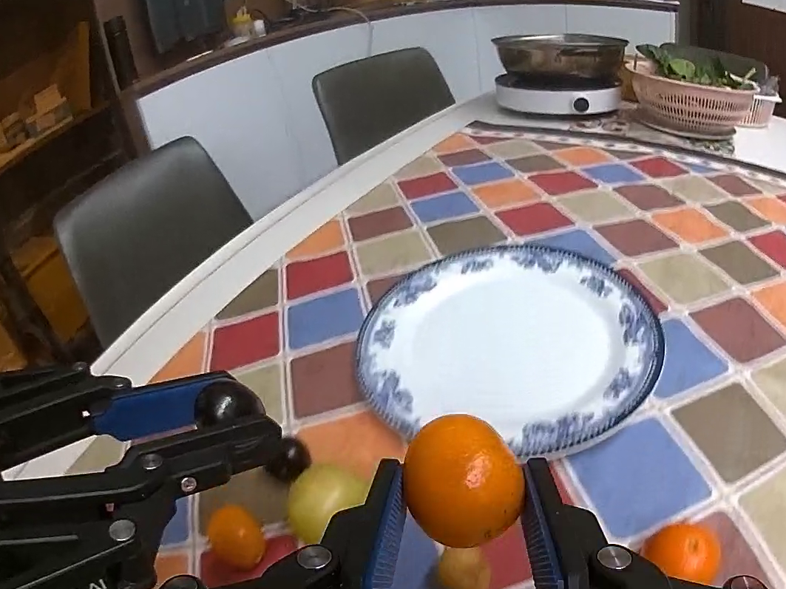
### If someone looks at a mirrored copy of this photo, which side, right or left, should they search for the plate at 531,338?
left

### To shift the view from the orange fruit at 461,475 toward the dark fruit at 293,459, should the camera pan right or left?
left

### For the orange fruit at 461,475 and the dark fruit at 293,459 to be equally far from the camera by moving only the dark fruit at 293,459, should the dark fruit at 293,459 go away from the camera or toward the camera?
toward the camera

### Which direction, right or left, in the image should the dark fruit at 293,459 be carried to place it onto the orange fruit at 461,475?
right

